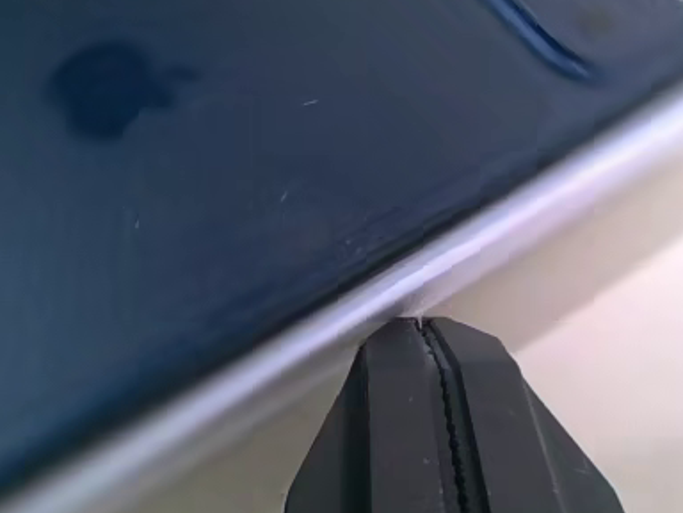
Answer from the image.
Which object lies further away from the lens, the spot at pixel (481, 200) or the spot at pixel (385, 367)?
(A) the spot at pixel (385, 367) (B) the spot at pixel (481, 200)
Answer: (B) the spot at pixel (481, 200)
Which object lies further away from the lens, the spot at pixel (116, 241) or the spot at pixel (637, 45)?
(A) the spot at pixel (116, 241) (B) the spot at pixel (637, 45)
Answer: (B) the spot at pixel (637, 45)
Which object lies further away from the lens, the spot at pixel (322, 440) or the spot at pixel (449, 266)?
(A) the spot at pixel (449, 266) (B) the spot at pixel (322, 440)
Answer: (A) the spot at pixel (449, 266)
